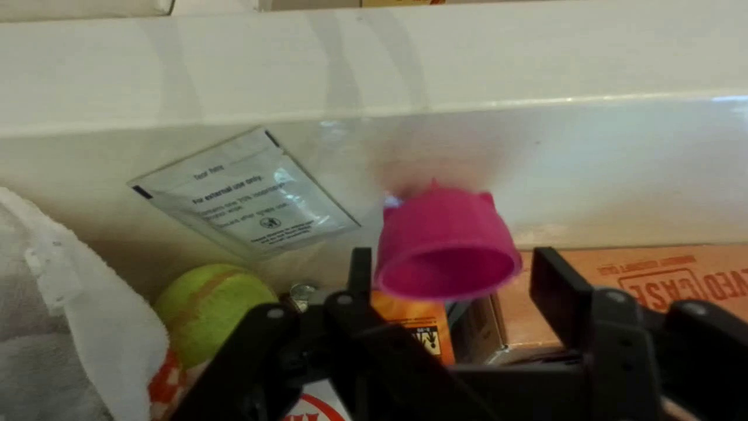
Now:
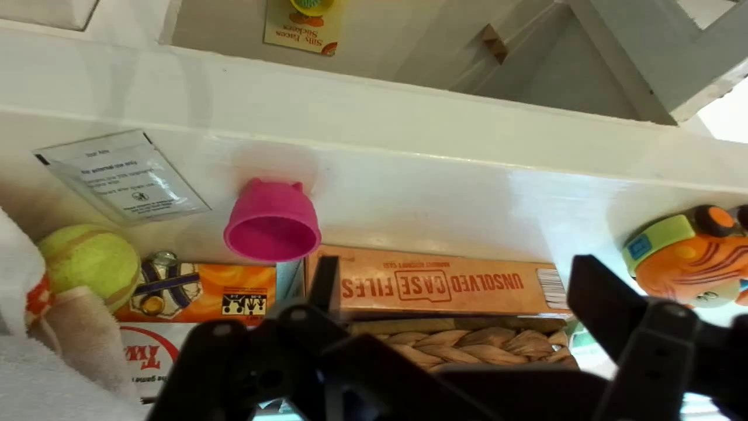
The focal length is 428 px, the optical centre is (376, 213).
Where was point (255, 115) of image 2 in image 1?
[418, 75]
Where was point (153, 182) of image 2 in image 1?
[285, 201]
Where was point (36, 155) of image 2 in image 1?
[134, 188]
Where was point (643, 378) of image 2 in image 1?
on the gripper
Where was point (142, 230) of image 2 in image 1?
[276, 261]
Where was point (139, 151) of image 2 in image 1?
[262, 160]
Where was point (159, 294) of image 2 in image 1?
hidden
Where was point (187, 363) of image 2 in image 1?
on the gripper
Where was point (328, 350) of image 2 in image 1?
on the gripper
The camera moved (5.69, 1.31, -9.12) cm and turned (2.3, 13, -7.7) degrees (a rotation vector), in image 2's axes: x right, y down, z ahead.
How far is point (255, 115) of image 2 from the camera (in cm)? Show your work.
In image 1: (418, 75)
Lens distortion: small
Without the rotation = (418, 75) rotated by (-2.3, -13, 7.7) degrees = (338, 94)
Shift in x = 338 - 255 = 83 px
Pixels from centre = 338 - 376 = -38 px
Depth = (focal length · move right - pixels from centre · move ahead) / shift = (428 · 5.69 - (-38) · (-9.12)) / 83 = (2435.32 - 346.56) / 83 = 2088.76 / 83 = 25.2 cm
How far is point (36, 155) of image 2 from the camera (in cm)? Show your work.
In image 1: (134, 188)
Lens distortion: small
Without the rotation = (134, 188) rotated by (-2.3, -13, 7.7) degrees = (-9, 157)
Shift in x = -9 - 36 = -45 px
Pixels from centre = -9 - 376 = -385 px
Depth = (focal length · move right - pixels from centre · move ahead) / shift = (428 · 5.69 - (-385) · (-9.12)) / (-45) = (2435.32 - 3511.2) / (-45) = -1075.88 / (-45) = 23.9 cm
